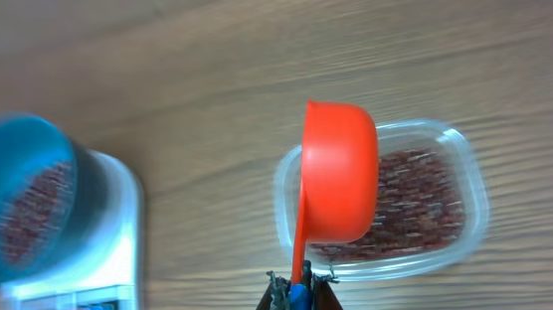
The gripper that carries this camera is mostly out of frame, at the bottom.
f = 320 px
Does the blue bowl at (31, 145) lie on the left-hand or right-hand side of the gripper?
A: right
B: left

B

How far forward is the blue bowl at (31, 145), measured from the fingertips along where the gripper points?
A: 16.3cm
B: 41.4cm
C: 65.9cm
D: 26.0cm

D

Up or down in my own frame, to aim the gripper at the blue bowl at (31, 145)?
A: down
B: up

A

